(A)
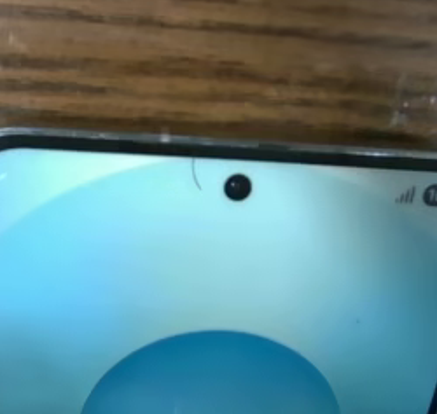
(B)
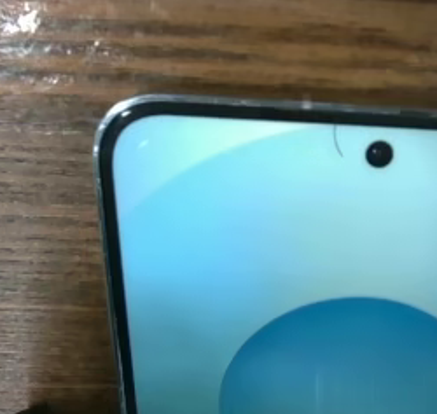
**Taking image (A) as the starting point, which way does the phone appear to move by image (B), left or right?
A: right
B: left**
A

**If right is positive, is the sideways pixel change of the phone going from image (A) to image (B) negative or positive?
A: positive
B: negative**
A

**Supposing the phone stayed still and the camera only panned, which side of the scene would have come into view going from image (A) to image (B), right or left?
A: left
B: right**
A

